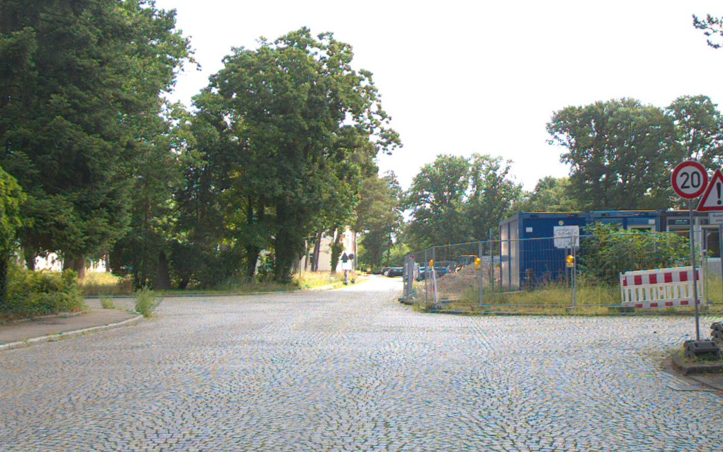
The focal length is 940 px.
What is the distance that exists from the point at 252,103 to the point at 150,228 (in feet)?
34.6

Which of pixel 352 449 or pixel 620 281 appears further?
pixel 620 281

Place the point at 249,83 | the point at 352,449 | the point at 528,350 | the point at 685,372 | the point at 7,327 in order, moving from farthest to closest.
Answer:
the point at 249,83
the point at 7,327
the point at 528,350
the point at 685,372
the point at 352,449

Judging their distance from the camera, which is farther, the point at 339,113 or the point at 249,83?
the point at 339,113

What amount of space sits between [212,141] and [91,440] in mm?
53317

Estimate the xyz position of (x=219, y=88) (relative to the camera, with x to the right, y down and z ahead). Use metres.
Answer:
(-9.38, -8.65, 63.08)

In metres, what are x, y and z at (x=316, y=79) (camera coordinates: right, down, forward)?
(-2.94, -9.11, 61.66)

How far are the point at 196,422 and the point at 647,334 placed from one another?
12.7m

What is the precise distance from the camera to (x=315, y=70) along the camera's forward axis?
62212 millimetres

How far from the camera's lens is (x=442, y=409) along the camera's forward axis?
9.81 metres

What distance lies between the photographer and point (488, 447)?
774 cm

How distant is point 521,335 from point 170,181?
4114 centimetres

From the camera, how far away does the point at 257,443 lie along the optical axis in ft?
26.0

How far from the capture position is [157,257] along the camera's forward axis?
60.8 meters

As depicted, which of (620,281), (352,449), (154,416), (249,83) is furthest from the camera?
(249,83)

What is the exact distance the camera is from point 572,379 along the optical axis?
1259cm

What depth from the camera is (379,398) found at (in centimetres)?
1048

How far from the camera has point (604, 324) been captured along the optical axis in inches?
851

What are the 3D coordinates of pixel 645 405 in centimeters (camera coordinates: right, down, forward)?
(317, 192, 1026)

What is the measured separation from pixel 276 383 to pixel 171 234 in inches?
2028

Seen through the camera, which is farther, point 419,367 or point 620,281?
point 620,281

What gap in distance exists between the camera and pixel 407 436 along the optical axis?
26.9 ft

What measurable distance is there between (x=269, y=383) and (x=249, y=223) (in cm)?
5654
